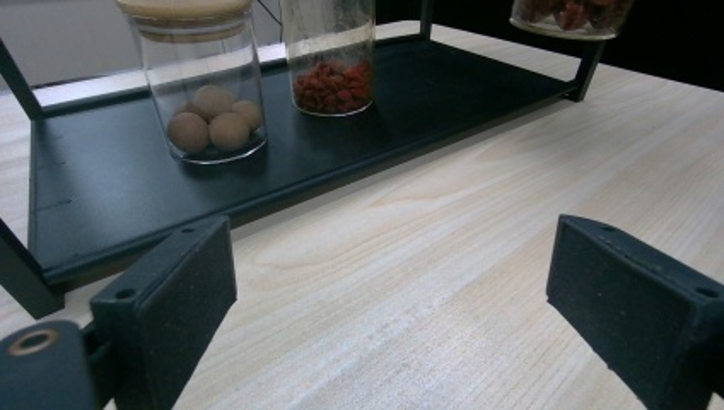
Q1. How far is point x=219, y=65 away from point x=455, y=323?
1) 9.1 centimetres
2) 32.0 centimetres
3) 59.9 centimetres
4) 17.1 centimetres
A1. 4

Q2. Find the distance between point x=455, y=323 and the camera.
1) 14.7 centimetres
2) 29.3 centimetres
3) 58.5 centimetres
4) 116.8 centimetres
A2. 1

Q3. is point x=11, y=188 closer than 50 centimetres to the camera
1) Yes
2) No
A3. 1

